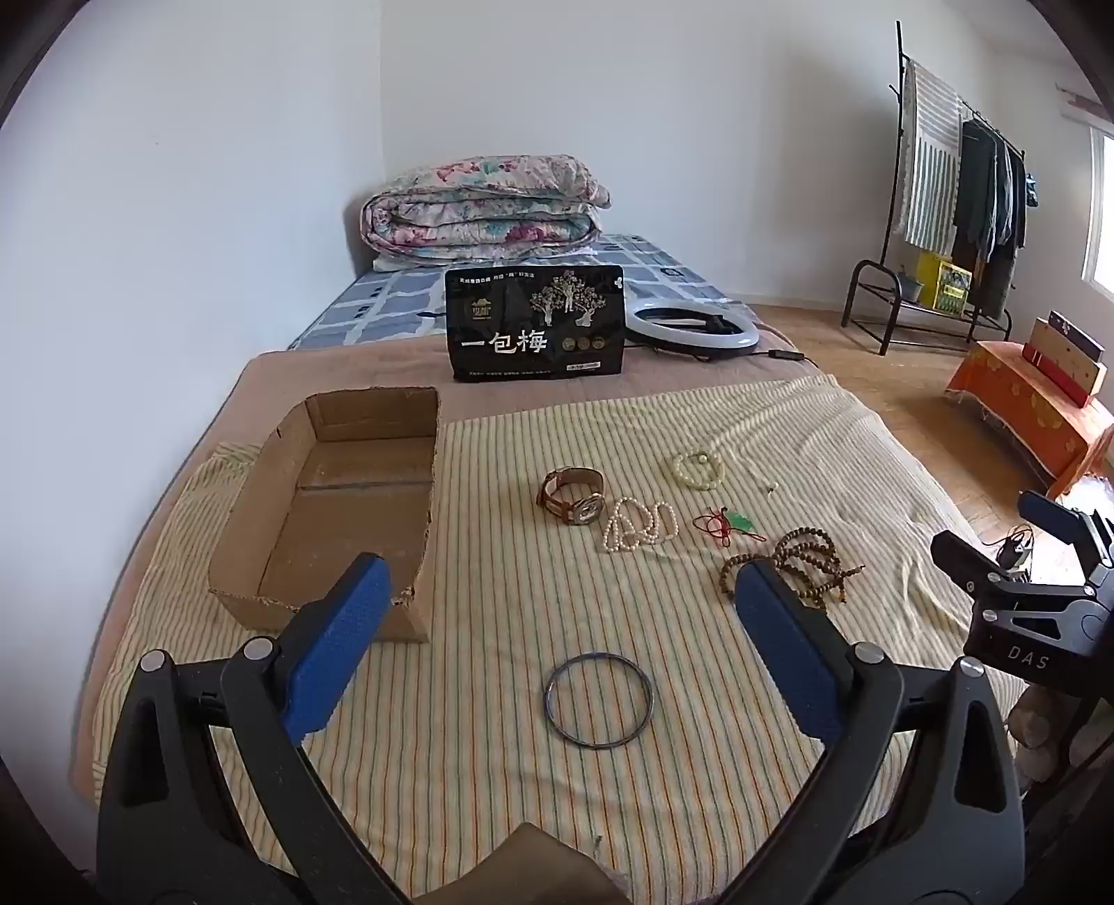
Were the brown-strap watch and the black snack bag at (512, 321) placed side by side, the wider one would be the black snack bag.
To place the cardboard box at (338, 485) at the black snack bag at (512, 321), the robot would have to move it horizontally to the right in the image.
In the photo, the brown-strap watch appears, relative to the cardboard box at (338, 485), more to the right.
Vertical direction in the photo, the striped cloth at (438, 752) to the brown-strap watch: up.
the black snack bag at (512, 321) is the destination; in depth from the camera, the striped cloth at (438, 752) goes farther
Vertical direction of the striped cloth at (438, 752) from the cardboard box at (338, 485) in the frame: down
